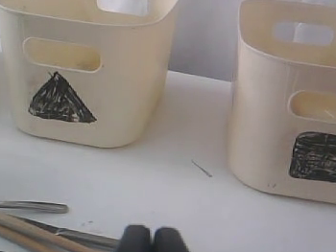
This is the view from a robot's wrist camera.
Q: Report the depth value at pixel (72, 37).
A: 44.5cm
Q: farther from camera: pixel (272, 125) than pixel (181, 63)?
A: nope
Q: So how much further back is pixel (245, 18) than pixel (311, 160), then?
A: 14.3cm
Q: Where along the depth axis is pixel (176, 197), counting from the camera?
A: 45.9cm
